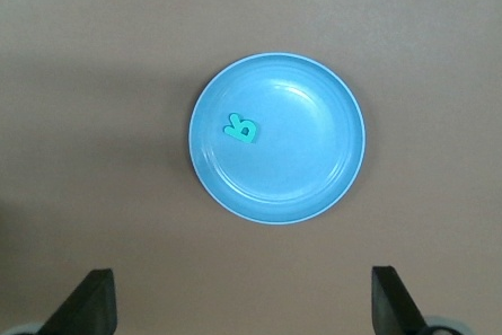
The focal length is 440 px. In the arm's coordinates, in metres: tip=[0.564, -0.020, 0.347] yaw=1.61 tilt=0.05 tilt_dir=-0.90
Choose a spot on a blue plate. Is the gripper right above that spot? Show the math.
Blue plate: at (276, 138)
Where the gripper would land: (272, 123)
Error right in the image: about 0.004 m
Error up in the image: about -0.018 m
Image right, in the arm's axes = (cos(yaw), sin(yaw)) = (cos(1.61), sin(1.61)) = (-0.039, 0.999)
Image up, in the arm's axes = (-sin(yaw), cos(yaw)) = (-0.999, -0.039)
Move = error right * image right + error up * image up = 0.004 * (-0.039, 0.999) + (-0.018) * (-0.999, -0.039) = (0.018, 0.005) m
Goal = tip + move = (0.564, -0.020) + (0.018, 0.005) = (0.582, -0.015) m
Distance to move = sqrt(0.018^2 + 0.005^2) = 0.019 m
Lined up (within 0.02 m)? 0.019 < 0.02, so yes
